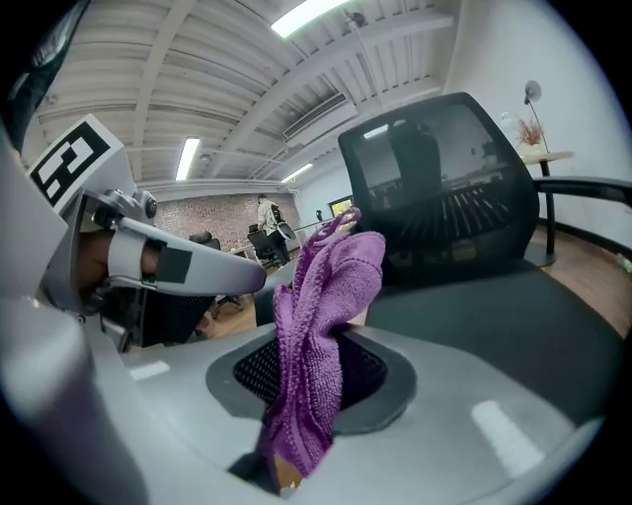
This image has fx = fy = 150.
Can you tell if the cloth at [319, 335] is closer to the camera than the spot at pixel [311, 217]?
yes

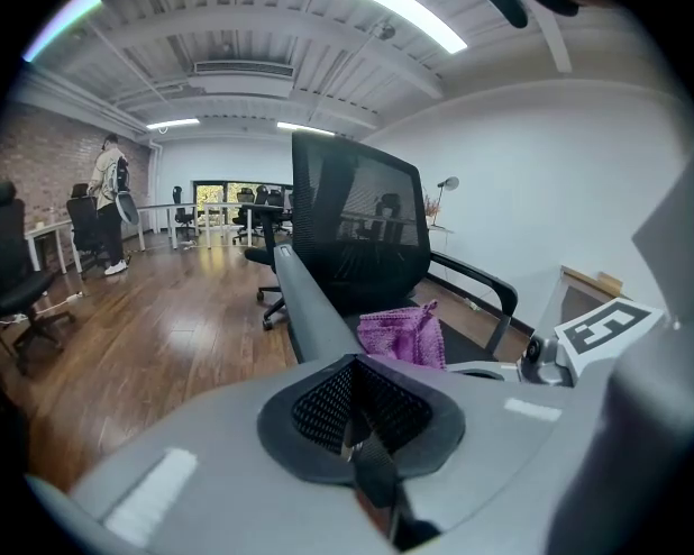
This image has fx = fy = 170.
Can you tell if the spot at pixel [420, 253] is closer to the camera than the cloth at [403, 335]?
no

